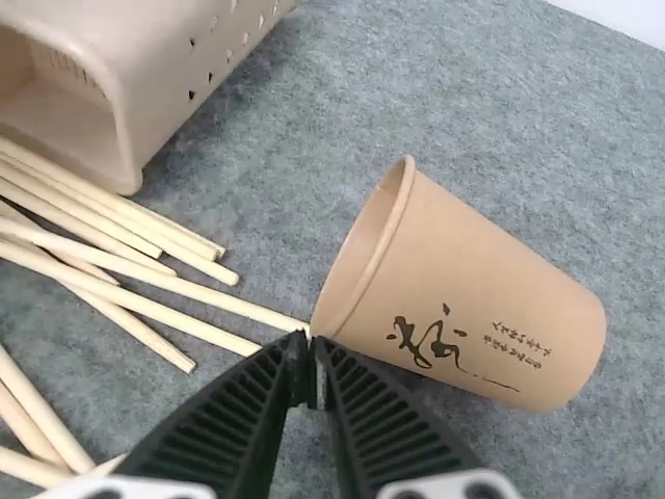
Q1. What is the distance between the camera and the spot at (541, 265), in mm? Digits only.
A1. 142

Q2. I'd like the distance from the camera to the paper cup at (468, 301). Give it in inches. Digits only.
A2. 5.1

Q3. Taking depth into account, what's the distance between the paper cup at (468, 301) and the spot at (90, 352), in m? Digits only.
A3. 0.120

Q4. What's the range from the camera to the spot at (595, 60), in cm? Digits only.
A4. 24.8

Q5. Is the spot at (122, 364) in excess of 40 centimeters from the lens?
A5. no

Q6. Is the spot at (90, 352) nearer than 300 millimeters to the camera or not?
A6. yes

